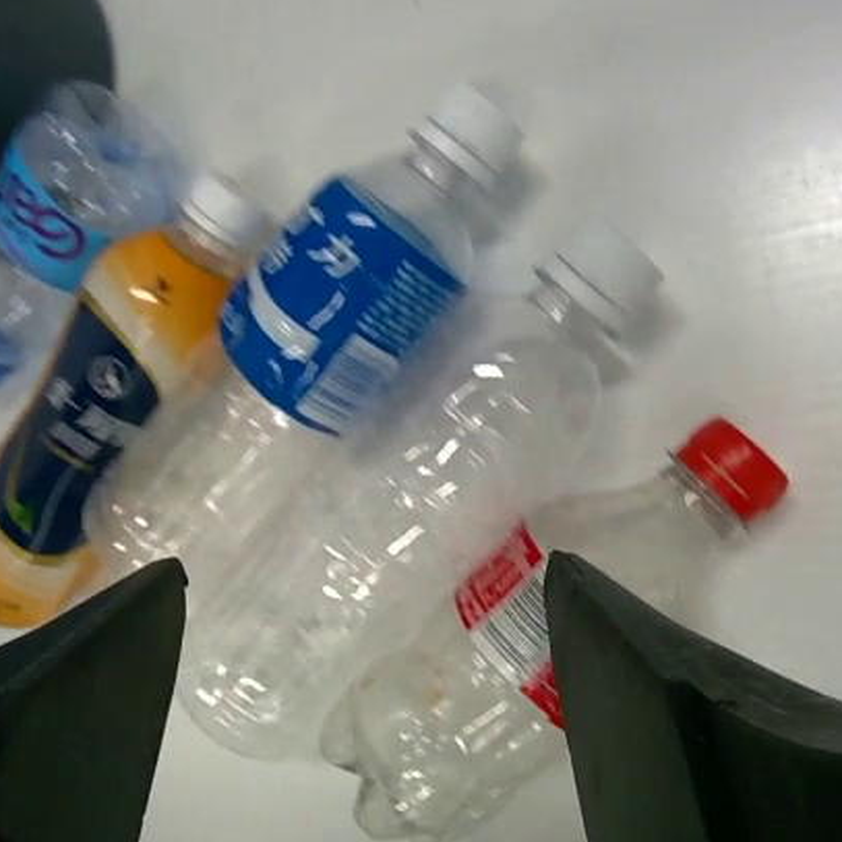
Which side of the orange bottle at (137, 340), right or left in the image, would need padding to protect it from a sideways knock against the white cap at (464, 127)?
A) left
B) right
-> B)
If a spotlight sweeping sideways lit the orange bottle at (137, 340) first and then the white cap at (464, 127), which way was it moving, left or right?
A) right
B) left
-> A)
